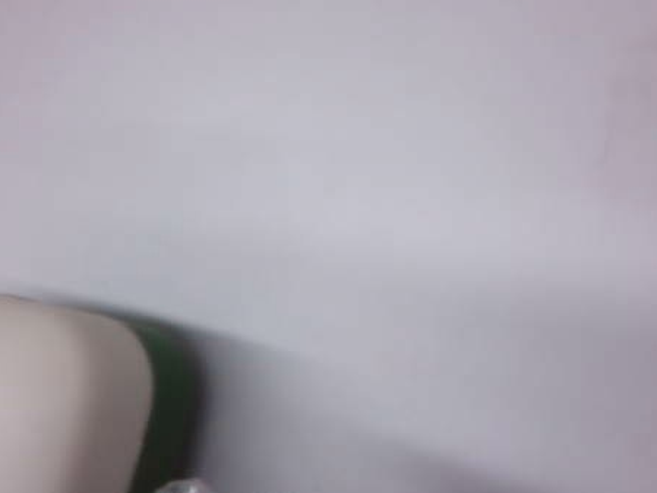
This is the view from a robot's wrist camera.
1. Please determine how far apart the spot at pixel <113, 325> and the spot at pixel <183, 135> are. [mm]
approx 88 mm
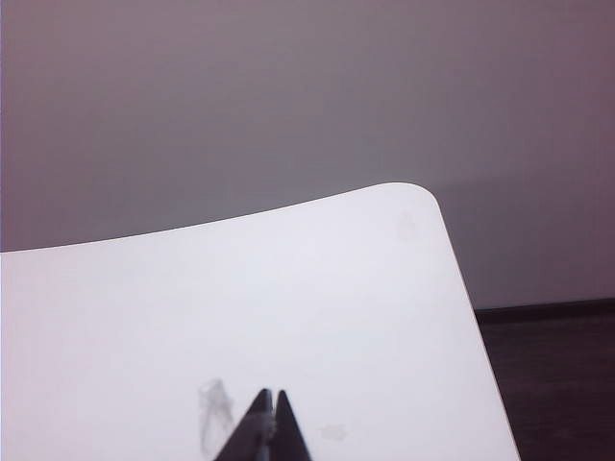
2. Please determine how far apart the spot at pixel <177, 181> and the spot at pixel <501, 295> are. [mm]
approx 823 mm
